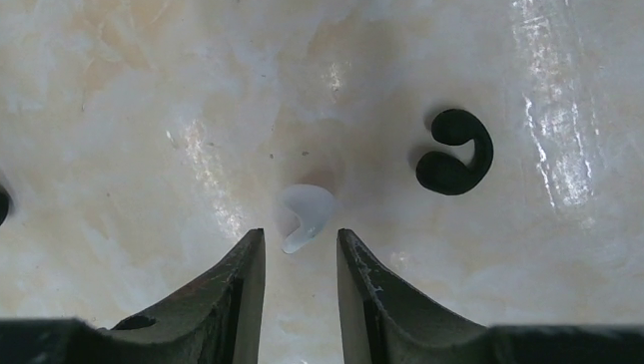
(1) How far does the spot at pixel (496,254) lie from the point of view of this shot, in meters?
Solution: Looks like 0.152 m.
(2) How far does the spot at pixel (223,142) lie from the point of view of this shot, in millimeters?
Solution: Estimated at 161 mm.
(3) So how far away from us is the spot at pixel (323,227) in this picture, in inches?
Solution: 6.4 in, roughly.
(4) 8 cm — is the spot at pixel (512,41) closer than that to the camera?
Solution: No.
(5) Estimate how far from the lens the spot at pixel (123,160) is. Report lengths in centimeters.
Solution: 17.3 cm.
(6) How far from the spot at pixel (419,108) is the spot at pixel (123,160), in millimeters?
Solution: About 118 mm, straight-line.
